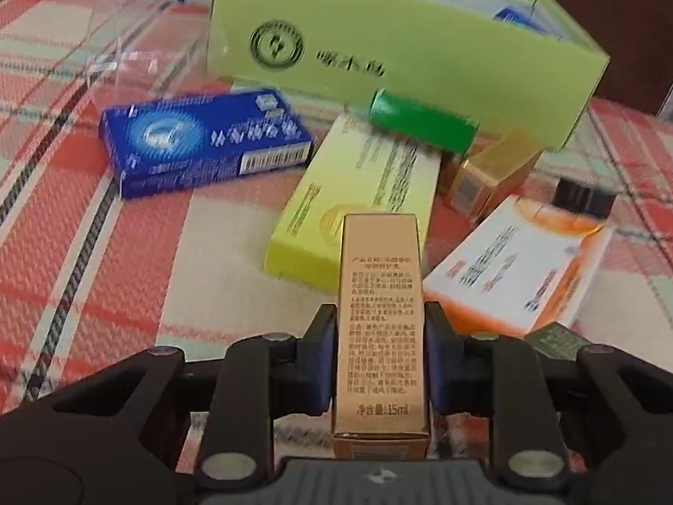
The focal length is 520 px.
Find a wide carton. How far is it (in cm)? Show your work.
Position in the image: (518, 267)
Edge pixels: (450, 252), (588, 292)
Span in pixels = sqrt((588 - 450)**2 + (292 - 252)**2) = 144 px
Real span ~ 6.6 cm
Depth = focal length * real span / span in pixels = 520 * 6.6 / 144 = 23.8 cm
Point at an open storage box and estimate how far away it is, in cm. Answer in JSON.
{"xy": [403, 57], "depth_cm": 33.9}
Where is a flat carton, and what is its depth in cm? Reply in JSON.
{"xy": [203, 141], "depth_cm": 25.6}
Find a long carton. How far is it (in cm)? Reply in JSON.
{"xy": [354, 197], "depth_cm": 25.3}
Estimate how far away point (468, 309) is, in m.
0.203
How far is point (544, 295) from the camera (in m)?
0.214
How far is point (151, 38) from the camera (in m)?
0.354
